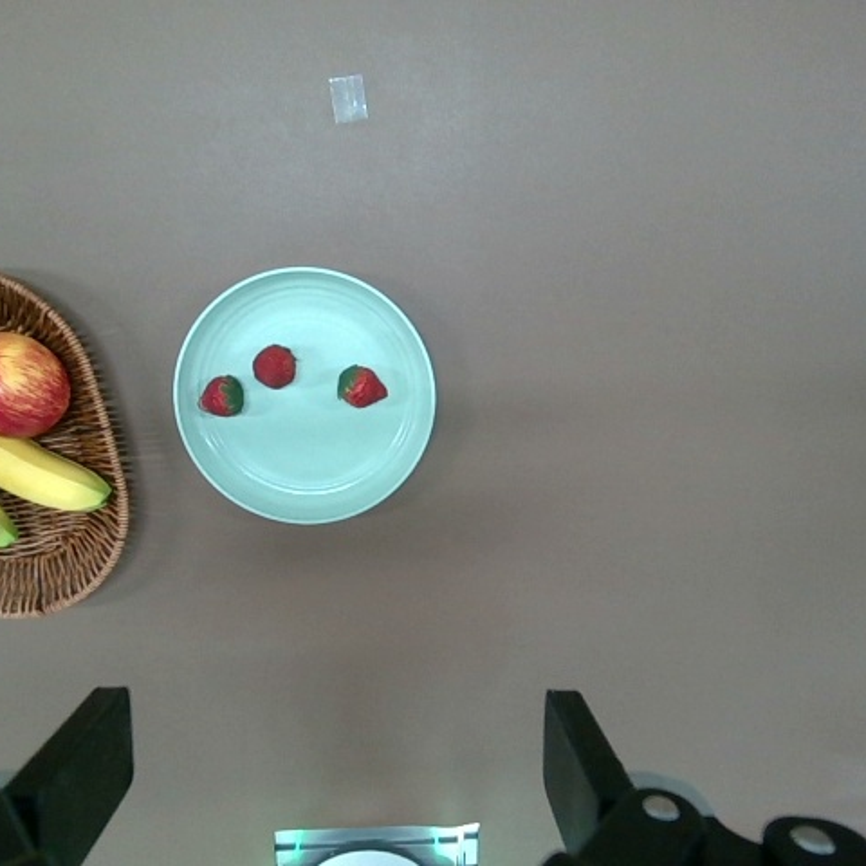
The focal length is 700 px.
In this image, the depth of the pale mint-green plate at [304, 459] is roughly 56 cm.
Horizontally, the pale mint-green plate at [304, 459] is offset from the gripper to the left.
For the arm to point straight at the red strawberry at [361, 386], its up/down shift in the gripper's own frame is 7 cm up.
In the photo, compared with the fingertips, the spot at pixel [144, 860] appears lower.
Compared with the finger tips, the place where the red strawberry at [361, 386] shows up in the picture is higher.
